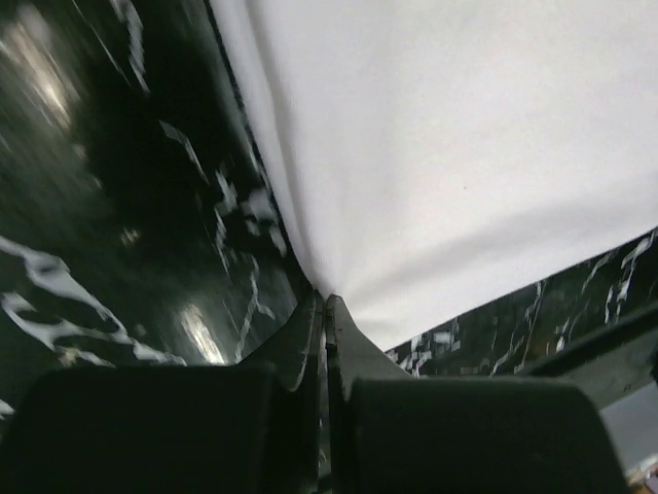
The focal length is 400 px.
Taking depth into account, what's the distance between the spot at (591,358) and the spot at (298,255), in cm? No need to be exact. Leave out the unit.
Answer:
30
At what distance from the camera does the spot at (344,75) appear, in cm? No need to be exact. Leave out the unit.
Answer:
12
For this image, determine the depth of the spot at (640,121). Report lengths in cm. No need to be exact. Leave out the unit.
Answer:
17
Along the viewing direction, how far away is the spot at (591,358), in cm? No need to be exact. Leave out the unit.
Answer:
33
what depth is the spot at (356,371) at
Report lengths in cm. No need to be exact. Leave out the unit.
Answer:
8
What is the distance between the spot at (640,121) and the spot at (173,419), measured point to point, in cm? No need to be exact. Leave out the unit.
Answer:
21
